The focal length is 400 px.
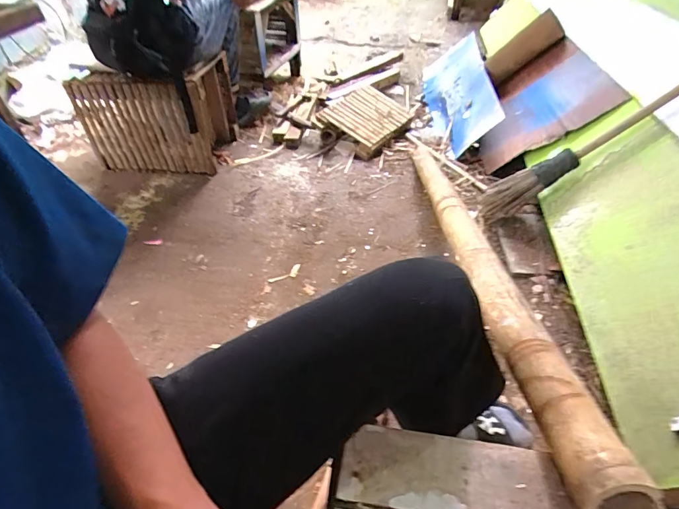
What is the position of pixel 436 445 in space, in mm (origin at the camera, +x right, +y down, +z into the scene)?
(110, 217, 455)

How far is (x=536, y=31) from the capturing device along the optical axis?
141.0cm

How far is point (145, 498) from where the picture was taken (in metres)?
0.30

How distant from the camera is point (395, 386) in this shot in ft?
1.37

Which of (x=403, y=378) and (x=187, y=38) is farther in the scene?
(x=187, y=38)

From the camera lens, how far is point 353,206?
132.7 cm

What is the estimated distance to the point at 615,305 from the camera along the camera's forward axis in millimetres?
851

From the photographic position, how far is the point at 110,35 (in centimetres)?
111.6

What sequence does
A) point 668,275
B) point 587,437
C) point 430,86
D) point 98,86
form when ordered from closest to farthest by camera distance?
point 587,437
point 668,275
point 98,86
point 430,86

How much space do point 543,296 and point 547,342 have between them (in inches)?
22.88

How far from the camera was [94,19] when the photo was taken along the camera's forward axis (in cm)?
110.4

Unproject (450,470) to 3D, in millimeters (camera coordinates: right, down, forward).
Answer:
(122, 236, 439)

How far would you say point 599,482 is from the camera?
362mm

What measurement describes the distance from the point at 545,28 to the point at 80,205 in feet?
5.33

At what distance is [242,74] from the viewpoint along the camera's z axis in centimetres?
180.0

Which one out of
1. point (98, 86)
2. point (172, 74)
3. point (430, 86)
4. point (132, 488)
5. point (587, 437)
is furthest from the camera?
point (430, 86)

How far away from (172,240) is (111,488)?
1.05m

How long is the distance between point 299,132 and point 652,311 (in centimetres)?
128.1

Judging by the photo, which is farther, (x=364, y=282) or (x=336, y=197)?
(x=336, y=197)

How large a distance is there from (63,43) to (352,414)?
106.88 inches

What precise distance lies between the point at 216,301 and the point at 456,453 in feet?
2.52

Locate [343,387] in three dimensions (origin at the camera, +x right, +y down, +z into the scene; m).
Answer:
(0.004, 0.142, 0.426)

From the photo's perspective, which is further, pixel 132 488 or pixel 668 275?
pixel 668 275
